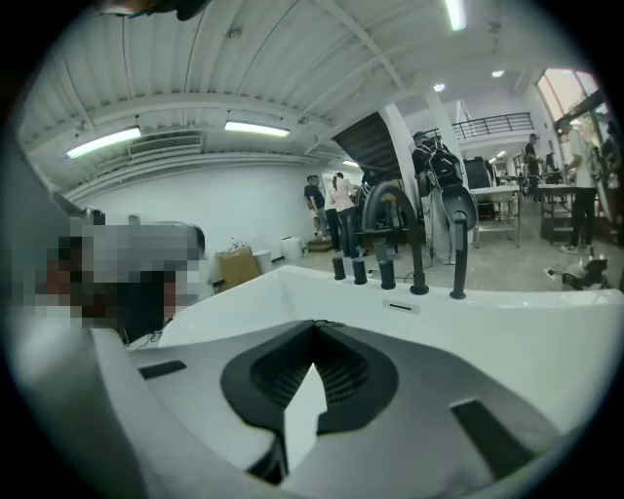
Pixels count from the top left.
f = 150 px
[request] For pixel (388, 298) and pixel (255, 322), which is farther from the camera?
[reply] pixel (255, 322)
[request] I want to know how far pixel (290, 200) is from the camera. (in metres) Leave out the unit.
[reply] 3.88
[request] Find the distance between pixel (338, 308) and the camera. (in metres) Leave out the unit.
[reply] 0.58
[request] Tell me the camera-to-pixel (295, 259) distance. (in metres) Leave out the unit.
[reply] 3.39
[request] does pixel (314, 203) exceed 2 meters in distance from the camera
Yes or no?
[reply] Yes
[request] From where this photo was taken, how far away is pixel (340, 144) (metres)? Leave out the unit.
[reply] 3.34
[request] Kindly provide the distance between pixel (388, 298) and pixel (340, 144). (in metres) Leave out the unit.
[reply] 4.09
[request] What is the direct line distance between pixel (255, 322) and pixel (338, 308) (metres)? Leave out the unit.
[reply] 0.50
